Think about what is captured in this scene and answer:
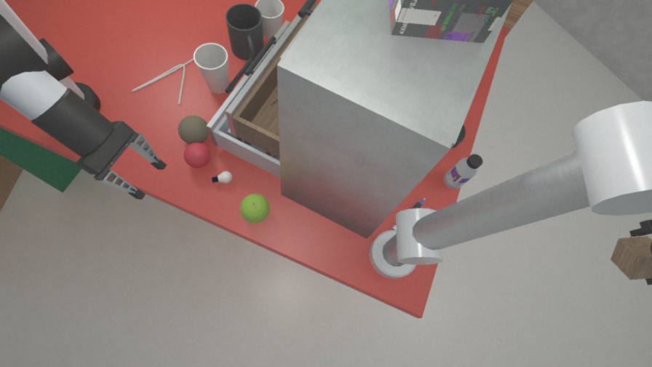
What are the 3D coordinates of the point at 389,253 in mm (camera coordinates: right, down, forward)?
(126, 139, 709)

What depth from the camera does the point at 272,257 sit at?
1651mm

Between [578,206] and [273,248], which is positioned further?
[273,248]

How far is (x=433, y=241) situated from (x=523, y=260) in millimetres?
1486

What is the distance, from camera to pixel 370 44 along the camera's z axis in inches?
17.34

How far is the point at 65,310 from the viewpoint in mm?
1482

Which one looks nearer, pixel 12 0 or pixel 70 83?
pixel 70 83

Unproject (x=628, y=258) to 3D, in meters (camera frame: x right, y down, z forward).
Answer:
(0.613, 0.153, 0.729)

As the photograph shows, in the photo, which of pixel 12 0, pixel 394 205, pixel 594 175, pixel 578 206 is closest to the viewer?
pixel 594 175

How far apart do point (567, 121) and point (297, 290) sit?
72.60 inches

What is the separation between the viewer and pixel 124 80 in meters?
0.884

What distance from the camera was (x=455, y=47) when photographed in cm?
45.3

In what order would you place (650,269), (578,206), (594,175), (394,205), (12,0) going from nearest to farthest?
(594,175) → (578,206) → (394,205) → (650,269) → (12,0)

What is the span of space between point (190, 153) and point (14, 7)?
2.176 ft

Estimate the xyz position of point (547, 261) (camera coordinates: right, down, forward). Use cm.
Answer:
(110.1, 38.5, 178.6)

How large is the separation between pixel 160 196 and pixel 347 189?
1.418 ft

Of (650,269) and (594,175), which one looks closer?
(594,175)

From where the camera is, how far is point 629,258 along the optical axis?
0.728m

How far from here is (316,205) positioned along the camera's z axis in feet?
2.520

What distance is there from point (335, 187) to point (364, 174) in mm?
106

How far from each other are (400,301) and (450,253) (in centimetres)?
109.2

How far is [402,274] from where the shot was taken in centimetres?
74.3

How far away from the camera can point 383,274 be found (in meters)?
0.759
